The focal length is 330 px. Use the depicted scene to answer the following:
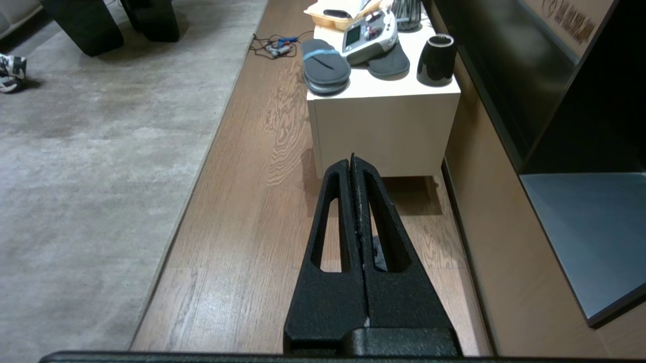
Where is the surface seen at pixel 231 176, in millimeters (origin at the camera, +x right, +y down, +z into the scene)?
(-332, -12, 1219)

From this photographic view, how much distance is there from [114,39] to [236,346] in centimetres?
204.1

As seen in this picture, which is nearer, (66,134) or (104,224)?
(104,224)

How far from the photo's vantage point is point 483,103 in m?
0.774

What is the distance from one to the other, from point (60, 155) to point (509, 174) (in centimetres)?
166.5

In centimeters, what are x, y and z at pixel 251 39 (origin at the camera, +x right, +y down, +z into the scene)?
(-41.8, -85.7, 197.9)

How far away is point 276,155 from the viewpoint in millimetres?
1278

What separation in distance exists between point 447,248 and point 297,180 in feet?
1.820

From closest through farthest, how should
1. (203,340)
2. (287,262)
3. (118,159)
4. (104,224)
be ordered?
(203,340)
(287,262)
(104,224)
(118,159)

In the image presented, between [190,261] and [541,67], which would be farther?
[190,261]

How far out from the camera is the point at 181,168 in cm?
126.3

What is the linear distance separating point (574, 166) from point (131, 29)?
8.519 ft

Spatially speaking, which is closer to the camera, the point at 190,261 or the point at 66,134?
the point at 190,261

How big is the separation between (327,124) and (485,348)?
69.1 centimetres

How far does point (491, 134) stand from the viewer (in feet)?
2.502

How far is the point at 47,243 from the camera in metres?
1.068

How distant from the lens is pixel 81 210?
45.43 inches

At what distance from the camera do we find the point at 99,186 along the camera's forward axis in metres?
1.229

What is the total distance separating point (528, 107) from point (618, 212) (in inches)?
9.71

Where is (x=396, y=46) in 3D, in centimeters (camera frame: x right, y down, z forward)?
(21.2, -36.6, 88.2)

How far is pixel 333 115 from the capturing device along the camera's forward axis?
0.849 m

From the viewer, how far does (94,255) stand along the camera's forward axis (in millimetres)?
1023

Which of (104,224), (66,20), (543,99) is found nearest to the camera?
(543,99)
